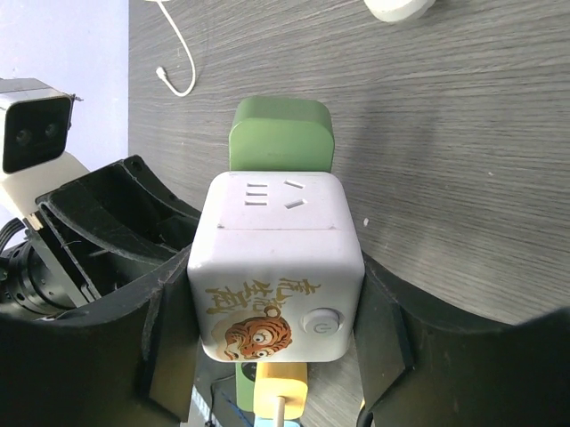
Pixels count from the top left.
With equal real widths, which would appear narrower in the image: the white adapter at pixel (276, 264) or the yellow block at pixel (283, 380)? the yellow block
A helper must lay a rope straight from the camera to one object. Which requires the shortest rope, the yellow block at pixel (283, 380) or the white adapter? the white adapter
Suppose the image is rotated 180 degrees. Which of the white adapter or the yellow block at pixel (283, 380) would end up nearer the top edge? the yellow block
